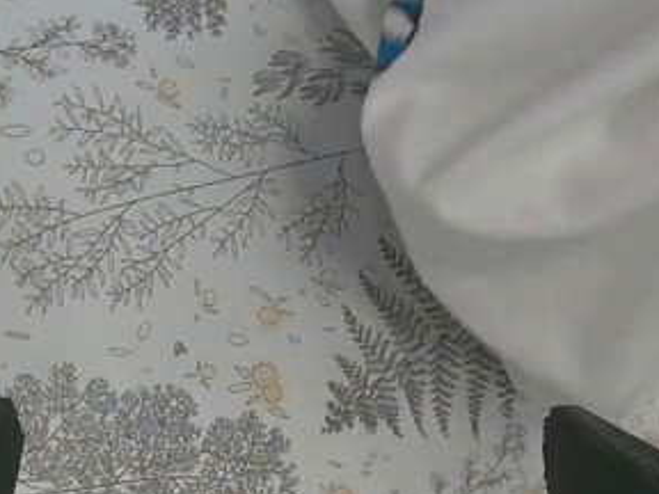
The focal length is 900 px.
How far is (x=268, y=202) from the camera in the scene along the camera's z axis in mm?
367

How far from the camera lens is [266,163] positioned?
370 millimetres

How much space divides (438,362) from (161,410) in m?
0.134

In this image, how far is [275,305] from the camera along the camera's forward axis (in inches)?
14.13

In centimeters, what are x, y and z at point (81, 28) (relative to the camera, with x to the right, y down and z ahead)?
(-9.3, -8.1, 33.7)

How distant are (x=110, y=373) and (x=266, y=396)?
0.064 m

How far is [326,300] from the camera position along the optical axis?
37.2cm

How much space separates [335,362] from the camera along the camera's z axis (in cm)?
36.8

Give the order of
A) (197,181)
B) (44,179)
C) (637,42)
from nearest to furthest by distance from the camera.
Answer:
(637,42) < (44,179) < (197,181)

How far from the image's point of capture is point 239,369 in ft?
1.128

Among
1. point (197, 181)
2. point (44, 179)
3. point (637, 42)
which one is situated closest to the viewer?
point (637, 42)

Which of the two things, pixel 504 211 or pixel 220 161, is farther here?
pixel 220 161

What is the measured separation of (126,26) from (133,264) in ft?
0.305

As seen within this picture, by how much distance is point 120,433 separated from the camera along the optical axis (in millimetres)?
312

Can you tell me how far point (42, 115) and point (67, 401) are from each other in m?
0.103

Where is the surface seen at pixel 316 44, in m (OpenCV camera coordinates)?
(-0.006, -0.087, 0.397)

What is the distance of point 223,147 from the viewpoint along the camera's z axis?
1.181 feet

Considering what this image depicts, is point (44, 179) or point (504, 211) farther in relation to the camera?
point (44, 179)

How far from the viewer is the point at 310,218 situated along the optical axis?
0.376 meters

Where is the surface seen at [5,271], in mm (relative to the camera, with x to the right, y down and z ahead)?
(-111, 8, 302)

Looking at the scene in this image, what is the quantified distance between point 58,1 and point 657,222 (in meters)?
0.224

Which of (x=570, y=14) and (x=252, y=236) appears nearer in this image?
(x=570, y=14)

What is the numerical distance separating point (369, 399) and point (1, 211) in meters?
0.166
